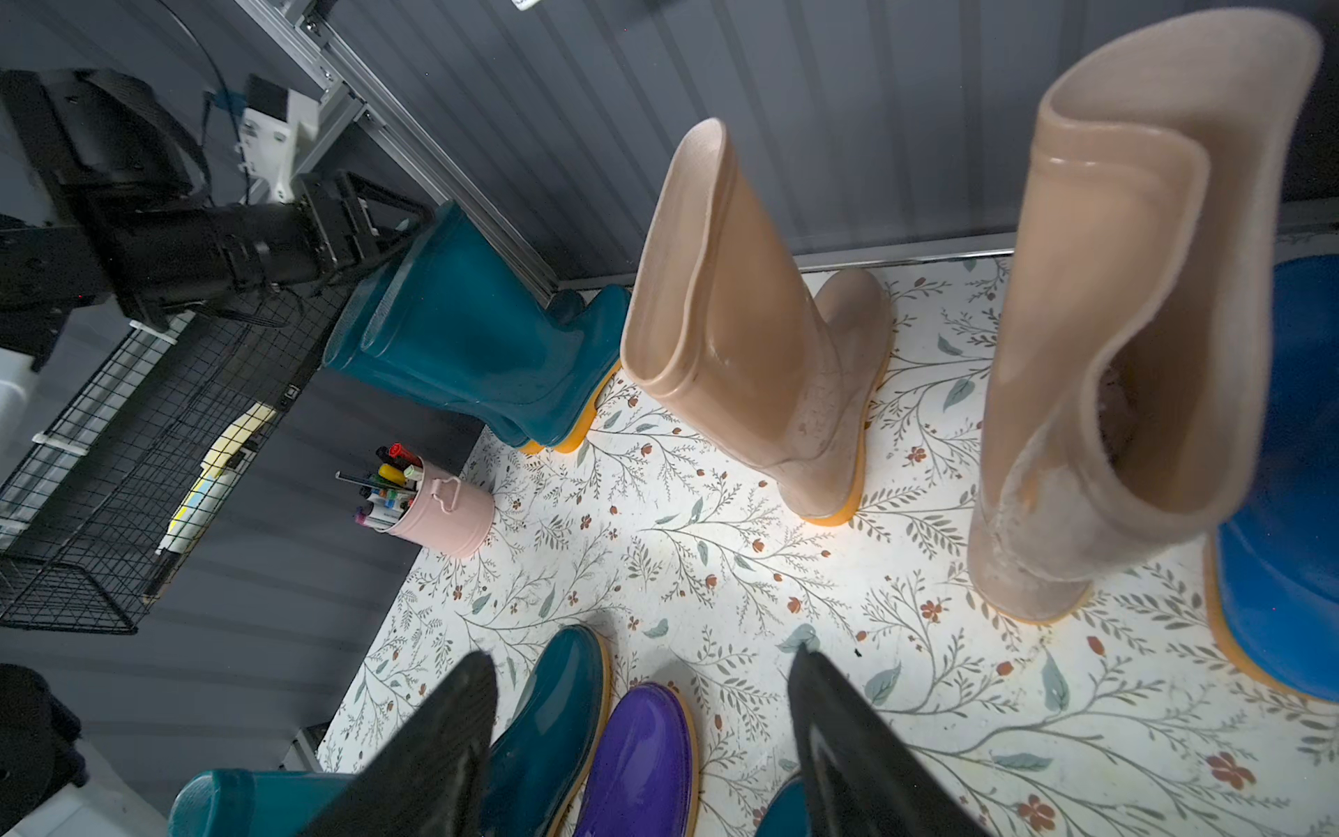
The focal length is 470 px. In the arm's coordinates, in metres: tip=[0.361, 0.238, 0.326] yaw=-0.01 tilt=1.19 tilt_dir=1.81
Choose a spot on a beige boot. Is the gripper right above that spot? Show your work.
Beige boot: at (760, 358)
Spot straight below the gripper: (897, 764)
Offset right in the image ~ 0.008 m (measured parallel to the ground, though from here the point appears left of the landing spot)
Offset up in the image ~ 0.161 m
Image right, in the arm's axes = (cos(yaw), sin(yaw)) = (cos(-0.01), sin(-0.01)) = (1.000, -0.010)
Image up, in the arm's axes = (-sin(yaw), cos(yaw)) = (0.010, 1.000)
Move = offset right * image right + offset up * image up = 0.008 * (1.000, -0.010) + 0.161 * (0.010, 1.000) = (0.010, 0.161) m
Goal = tip + move = (0.361, 0.238) + (0.010, 0.161) = (0.371, 0.399) m
Length of the move = sqrt(0.010**2 + 0.161**2) = 0.161 m
Lined up (within 0.02 m)? 0.161 >= 0.02, so no
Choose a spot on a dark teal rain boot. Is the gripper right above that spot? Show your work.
Dark teal rain boot: at (541, 757)
Spot straight below the gripper: (897, 764)
Offset right in the image ~ -0.264 m
Offset up in the image ~ 0.006 m
Image right, in the arm's axes = (cos(yaw), sin(yaw)) = (cos(-0.01), sin(-0.01)) = (1.000, -0.010)
Image up, in the arm's axes = (-sin(yaw), cos(yaw)) = (0.010, 1.000)
Move = offset right * image right + offset up * image up = -0.264 * (1.000, -0.010) + 0.006 * (0.010, 1.000) = (-0.264, 0.009) m
Goal = tip + move = (0.361, 0.238) + (-0.264, 0.009) = (0.097, 0.247) m
Length of the move = sqrt((-0.264)**2 + 0.009**2) = 0.264 m
Lined up (within 0.02 m)? 0.264 >= 0.02, so no
